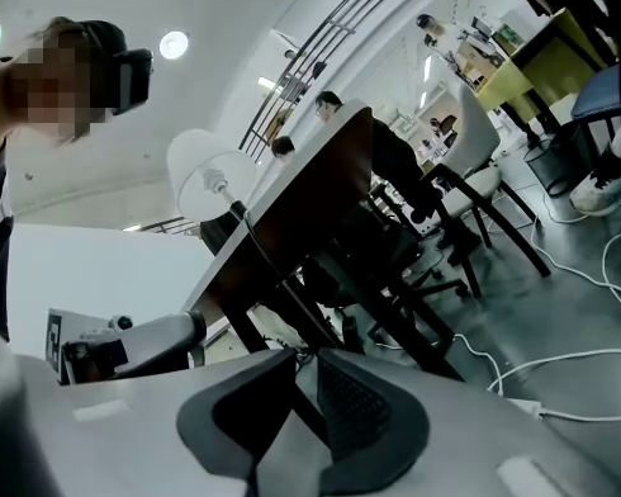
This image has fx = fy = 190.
[INFO] dist the spot at (351, 123) to the table at pixel (316, 178) (m): 0.07
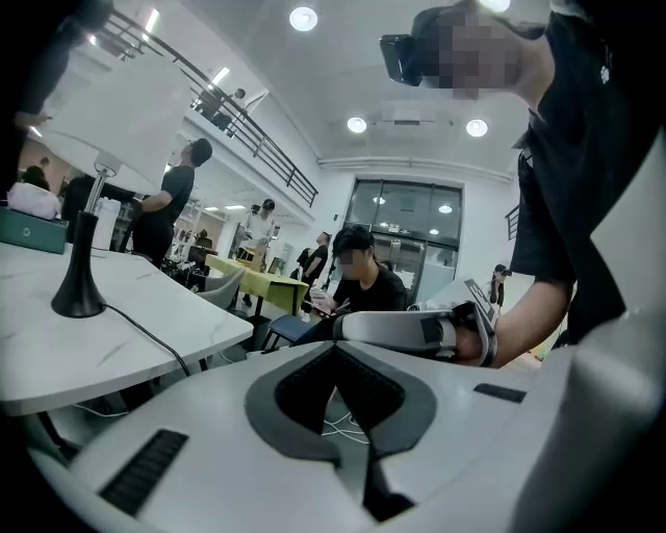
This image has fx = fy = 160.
[INFO] dist the spot at (299, 227) to the spot at (323, 295) (m): 2.67
